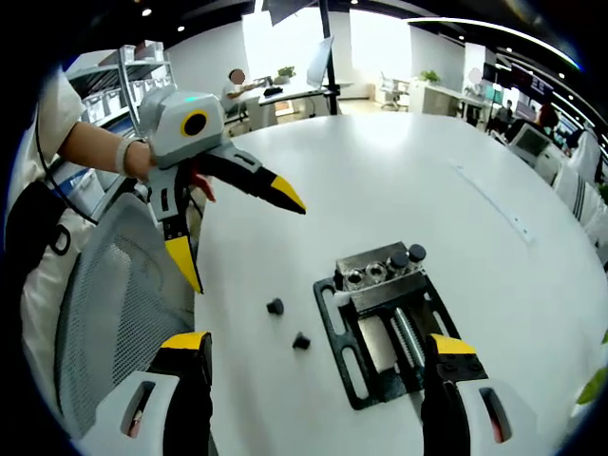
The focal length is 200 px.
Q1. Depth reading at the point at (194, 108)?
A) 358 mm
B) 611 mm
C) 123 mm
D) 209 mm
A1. C) 123 mm

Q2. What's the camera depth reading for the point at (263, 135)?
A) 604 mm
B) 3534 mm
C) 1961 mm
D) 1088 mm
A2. A) 604 mm

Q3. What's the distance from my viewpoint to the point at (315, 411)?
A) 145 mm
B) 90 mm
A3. A) 145 mm

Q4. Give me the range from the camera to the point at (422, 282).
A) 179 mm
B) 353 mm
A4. A) 179 mm

